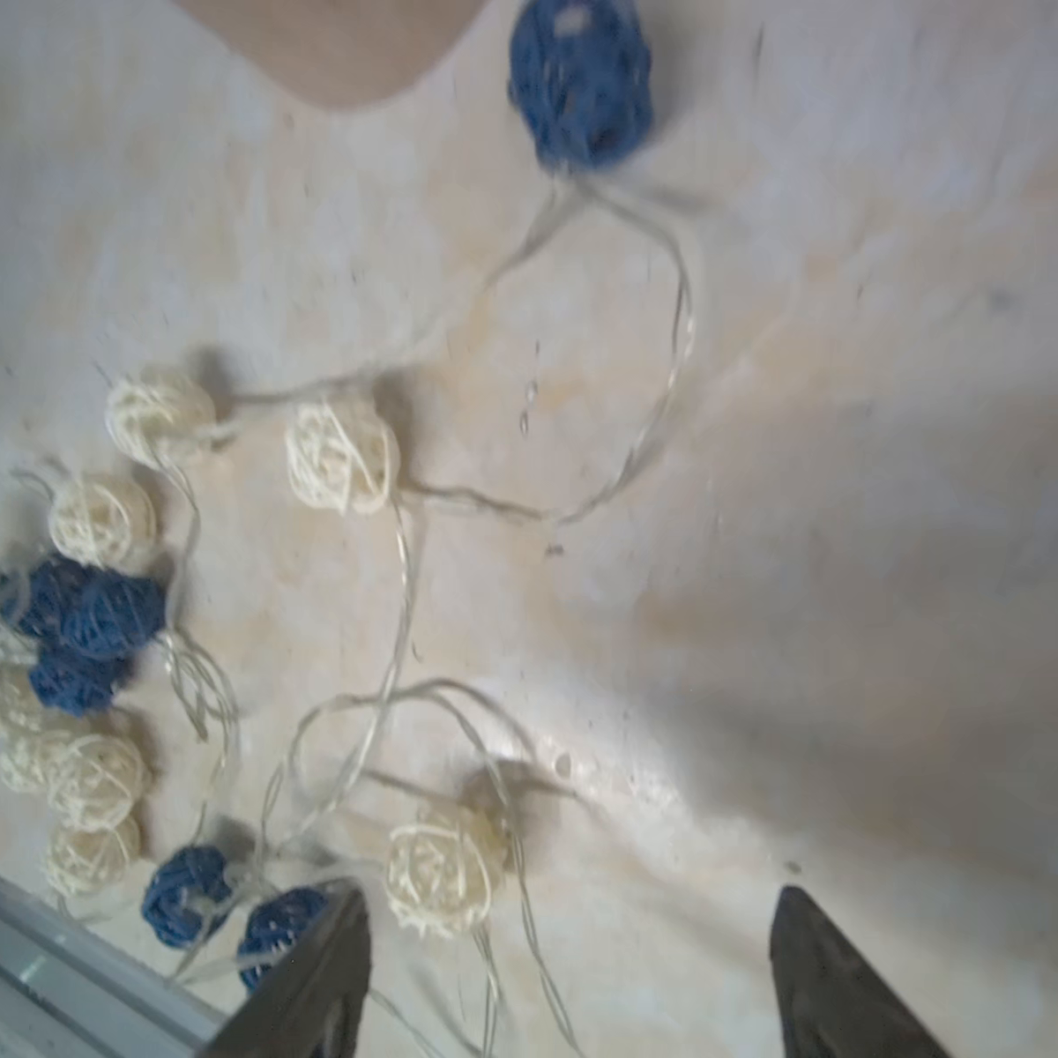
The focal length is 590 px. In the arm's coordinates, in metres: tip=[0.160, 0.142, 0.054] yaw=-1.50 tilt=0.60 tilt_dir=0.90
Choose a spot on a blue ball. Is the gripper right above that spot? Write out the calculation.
Blue ball: at (579, 90)
Where the gripper would land: (663, 790)
Offset right in the picture ≈ -0.010 m
Offset up in the picture ≈ 0.130 m
Picture right, in the arm's axes = (cos(yaw), sin(yaw)) = (cos(-1.50), sin(-1.50)) = (0.071, -0.997)
Picture up, in the arm's axes = (-sin(yaw), cos(yaw)) = (0.997, 0.071)
Move = offset right × picture right + offset up × picture up = -0.010 × (0.071, -0.997) + 0.130 × (0.997, 0.071) = (0.129, 0.019) m
Target = tip + move = (0.160, 0.142) + (0.129, 0.019) = (0.289, 0.161) m
Distance to move = √(0.129² + 0.019²) = 0.130 m
Lined up (within 0.02 m)? 0.130 ≥ 0.02, so no
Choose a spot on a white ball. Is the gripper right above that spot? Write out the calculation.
White ball: at (103, 526)
Where the gripper would land: (663, 790)
Offset right in the picture ≈ -0.188 m
Offset up in the picture ≈ 0.054 m
Picture right, in the arm's axes = (cos(yaw), sin(yaw)) = (cos(-1.50), sin(-1.50)) = (0.071, -0.997)
Picture up, in the arm's axes = (-sin(yaw), cos(yaw)) = (0.997, 0.071)
Move = offset right × picture right + offset up × picture up = -0.188 × (0.071, -0.997) + 0.054 × (0.997, 0.071) = (0.040, 0.191) m
Target = tip + move = (0.160, 0.142) + (0.040, 0.191) = (0.200, 0.333) m
Distance to move = √(0.040² + 0.191²) = 0.195 m
Lined up (within 0.02 m)? 0.195 ≥ 0.02, so no
